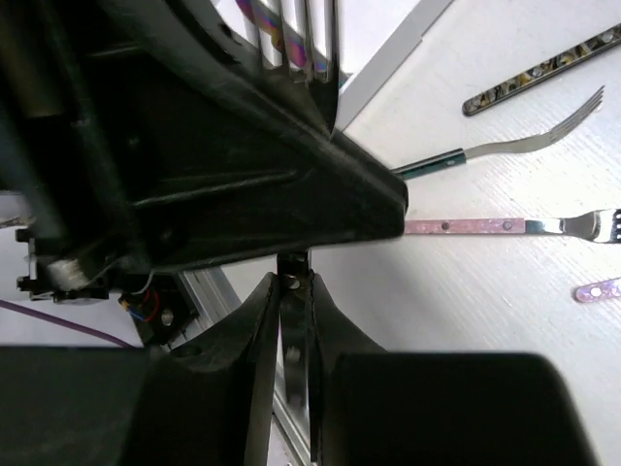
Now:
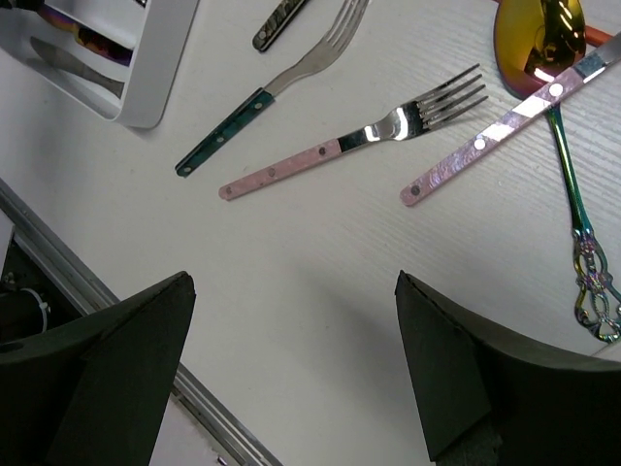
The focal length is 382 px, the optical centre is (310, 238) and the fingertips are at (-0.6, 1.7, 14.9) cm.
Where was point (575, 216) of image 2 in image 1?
out of view
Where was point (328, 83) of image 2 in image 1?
[527, 164]
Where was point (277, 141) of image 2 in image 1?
[457, 199]
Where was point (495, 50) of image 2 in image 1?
out of view
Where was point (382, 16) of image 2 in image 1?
[607, 126]
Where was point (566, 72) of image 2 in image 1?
out of view
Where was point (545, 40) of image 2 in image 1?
out of view
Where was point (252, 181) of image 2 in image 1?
[422, 226]
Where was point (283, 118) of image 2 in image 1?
[469, 181]
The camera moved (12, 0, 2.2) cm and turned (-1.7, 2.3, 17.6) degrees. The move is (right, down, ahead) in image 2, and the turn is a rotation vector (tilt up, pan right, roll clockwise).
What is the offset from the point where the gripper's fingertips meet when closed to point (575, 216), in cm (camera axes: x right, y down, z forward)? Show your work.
Match in image 1: out of view, so can't triangulate
Depth by eye ≈ 21.2 cm
Right of the camera ≈ 14.9 cm
Down from the camera ≈ -1.2 cm
From the fingertips = (right, down, depth) − fingertips = (14.9, -1.2, 21.2) − (-0.6, 1.7, 14.9) = (15.5, -2.9, 6.3) cm
Between the fingers? no
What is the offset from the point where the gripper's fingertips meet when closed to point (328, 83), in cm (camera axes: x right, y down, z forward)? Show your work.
Match in image 1: (527, 164)
Lens distortion: small
With the camera's turn undone = (527, 164) rotated by (1.7, -2.3, -17.6) degrees = (476, 95)
Disparity in x = 476 − 328 = 148 px
Pixels from centre = 476 − 310 = 166 px
Depth = (focal length × move right − pixels from centre × move ahead) ÷ disparity = (382 × 12 − 166 × 2.2) ÷ 148 = (4584 − 365.2) ÷ 148 = 4218.8 ÷ 148 = 28.5 cm
Right of the camera = (x − centre x) × depth ÷ focal length = (328 − 310) × 28.5 ÷ 382 = 1.3 cm
Down from the camera = (y − centre y) × depth ÷ focal length = (83 − 238) × 28.5 ÷ 382 = -11.6 cm
From the fingertips = (right, down, depth) − fingertips = (1.3, -11.6, 28.5) − (-0.6, 1.7, 14.9) = (1.9, -13.3, 13.6) cm
Between the fingers? no
